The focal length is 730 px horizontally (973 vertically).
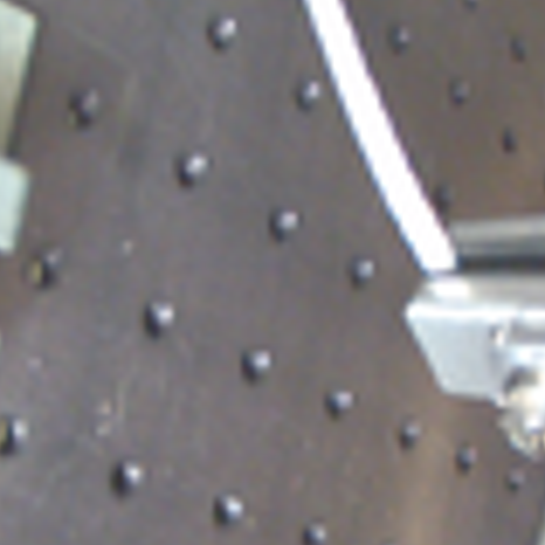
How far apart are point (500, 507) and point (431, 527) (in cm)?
3.0

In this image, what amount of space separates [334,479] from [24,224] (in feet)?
0.273

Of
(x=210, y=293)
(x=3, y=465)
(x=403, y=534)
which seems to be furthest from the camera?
(x=403, y=534)

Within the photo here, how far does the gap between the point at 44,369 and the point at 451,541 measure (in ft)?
0.384

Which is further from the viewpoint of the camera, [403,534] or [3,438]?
[403,534]

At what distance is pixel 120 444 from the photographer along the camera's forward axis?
0.138 metres

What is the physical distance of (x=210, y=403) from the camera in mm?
150

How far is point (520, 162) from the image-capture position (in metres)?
0.214

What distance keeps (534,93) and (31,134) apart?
0.516 ft

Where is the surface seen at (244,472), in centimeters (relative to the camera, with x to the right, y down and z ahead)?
(-0.6, 3.2, 15.4)

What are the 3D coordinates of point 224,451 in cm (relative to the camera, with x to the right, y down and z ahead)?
(-1.0, 2.8, 15.1)

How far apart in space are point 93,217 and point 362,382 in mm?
72

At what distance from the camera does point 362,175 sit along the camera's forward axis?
0.576 feet

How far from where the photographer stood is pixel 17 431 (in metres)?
0.128

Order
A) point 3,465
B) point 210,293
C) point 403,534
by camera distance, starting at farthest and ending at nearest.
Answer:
point 403,534, point 210,293, point 3,465

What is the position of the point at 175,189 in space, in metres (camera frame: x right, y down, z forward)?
(-0.019, -0.013, 0.147)

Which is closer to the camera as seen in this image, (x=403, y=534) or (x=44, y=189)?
(x=44, y=189)

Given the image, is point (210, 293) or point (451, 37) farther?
point (451, 37)

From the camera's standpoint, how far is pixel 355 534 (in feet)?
0.560

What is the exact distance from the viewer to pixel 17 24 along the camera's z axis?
0.412 ft

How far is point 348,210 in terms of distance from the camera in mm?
173

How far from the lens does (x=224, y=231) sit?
0.502 ft
